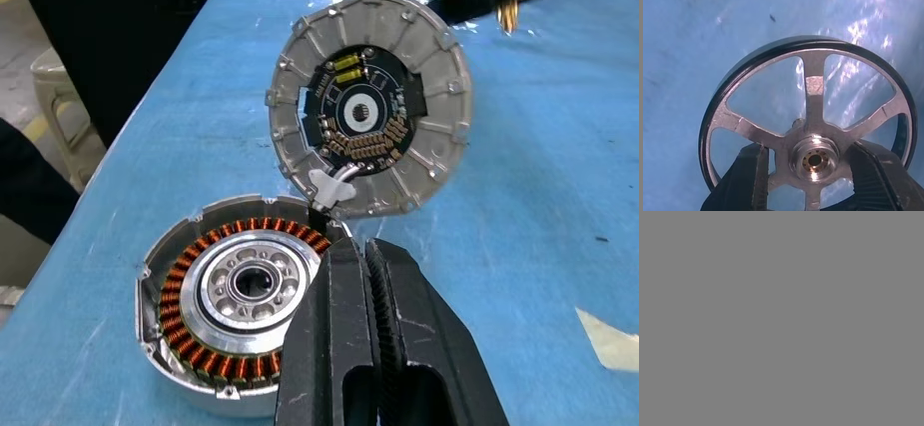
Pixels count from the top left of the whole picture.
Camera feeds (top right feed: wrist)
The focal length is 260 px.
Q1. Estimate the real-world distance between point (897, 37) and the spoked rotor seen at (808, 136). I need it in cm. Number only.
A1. 17.2

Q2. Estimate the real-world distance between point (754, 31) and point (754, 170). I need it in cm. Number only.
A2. 16.5

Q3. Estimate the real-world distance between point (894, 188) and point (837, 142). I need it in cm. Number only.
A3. 3.3

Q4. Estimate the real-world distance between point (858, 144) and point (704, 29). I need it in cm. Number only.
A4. 16.9

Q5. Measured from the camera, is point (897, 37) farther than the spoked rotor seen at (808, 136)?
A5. Yes.

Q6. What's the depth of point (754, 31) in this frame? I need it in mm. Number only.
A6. 218

